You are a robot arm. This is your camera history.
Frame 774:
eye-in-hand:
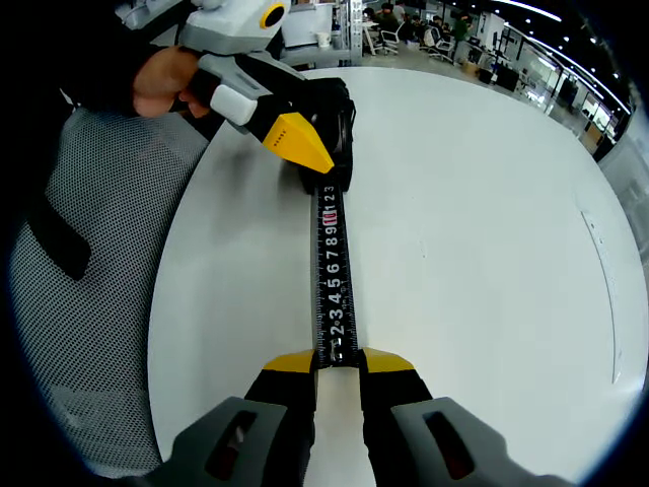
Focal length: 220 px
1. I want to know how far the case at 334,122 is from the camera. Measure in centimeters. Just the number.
13.3
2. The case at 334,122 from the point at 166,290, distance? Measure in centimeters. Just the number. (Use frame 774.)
19.9
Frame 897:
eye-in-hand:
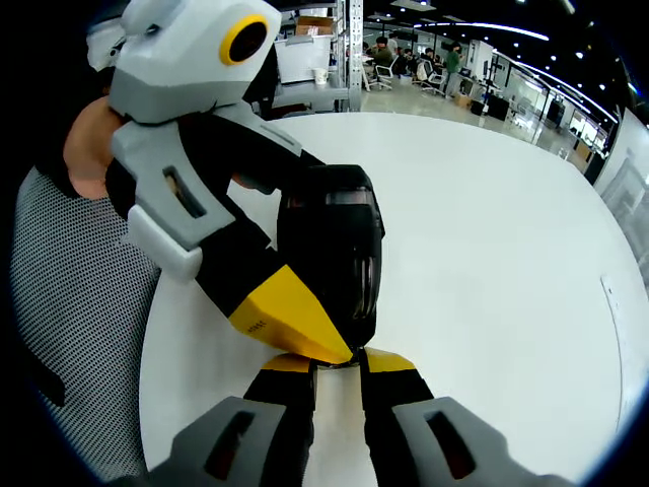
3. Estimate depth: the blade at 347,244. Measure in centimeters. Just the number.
8.0
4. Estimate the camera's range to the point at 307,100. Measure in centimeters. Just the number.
72.4
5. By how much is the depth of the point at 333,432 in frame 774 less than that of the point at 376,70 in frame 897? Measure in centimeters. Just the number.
294.3
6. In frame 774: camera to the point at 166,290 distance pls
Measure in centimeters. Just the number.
15.1
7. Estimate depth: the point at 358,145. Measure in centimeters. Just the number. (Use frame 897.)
27.7
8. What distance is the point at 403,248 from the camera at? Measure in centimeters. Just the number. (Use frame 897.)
17.0
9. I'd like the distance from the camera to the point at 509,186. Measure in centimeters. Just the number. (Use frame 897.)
22.9
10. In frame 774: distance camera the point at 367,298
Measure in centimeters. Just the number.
14.1
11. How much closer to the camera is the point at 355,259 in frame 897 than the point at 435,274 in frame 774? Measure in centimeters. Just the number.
6.4
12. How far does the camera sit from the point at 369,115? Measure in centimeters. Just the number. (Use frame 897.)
36.4
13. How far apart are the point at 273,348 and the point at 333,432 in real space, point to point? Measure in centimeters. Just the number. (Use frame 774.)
7.1
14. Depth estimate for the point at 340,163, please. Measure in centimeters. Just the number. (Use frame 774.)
15.7
